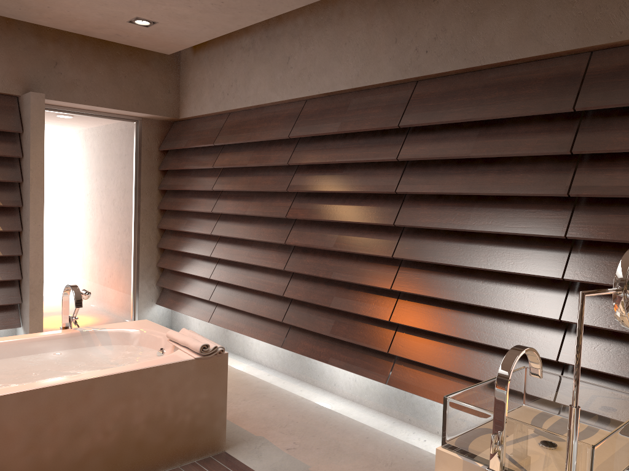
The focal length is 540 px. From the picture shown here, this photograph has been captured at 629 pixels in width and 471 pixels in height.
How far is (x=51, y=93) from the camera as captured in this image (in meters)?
4.37

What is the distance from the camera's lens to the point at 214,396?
2.66 meters

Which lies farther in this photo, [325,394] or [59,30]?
[59,30]

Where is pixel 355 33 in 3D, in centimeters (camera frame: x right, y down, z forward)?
(26, -129, 347)

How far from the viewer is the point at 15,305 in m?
4.31

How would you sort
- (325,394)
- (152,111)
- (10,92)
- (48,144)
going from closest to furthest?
(325,394) < (10,92) < (48,144) < (152,111)

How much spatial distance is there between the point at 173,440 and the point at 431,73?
2334mm

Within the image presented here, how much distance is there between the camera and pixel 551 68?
8.55 ft

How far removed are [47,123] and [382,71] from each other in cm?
298

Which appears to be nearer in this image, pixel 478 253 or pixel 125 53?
pixel 478 253

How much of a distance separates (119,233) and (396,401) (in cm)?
309

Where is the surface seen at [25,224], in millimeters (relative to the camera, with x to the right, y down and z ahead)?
(-2216, -82, 4178)

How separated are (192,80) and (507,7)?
3.06 m

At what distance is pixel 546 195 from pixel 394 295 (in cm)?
111

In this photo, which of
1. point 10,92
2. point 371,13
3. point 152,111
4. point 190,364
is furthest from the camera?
point 152,111

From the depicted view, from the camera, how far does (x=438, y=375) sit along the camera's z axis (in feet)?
9.95

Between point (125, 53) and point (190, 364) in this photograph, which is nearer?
point (190, 364)

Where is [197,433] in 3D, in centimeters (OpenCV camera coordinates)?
(-56, 95, 261)

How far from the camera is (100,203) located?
498 centimetres

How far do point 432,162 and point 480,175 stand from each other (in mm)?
344

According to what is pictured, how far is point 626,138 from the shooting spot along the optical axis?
2.28m

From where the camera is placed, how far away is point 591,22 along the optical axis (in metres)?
2.43

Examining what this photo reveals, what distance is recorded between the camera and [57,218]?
474cm
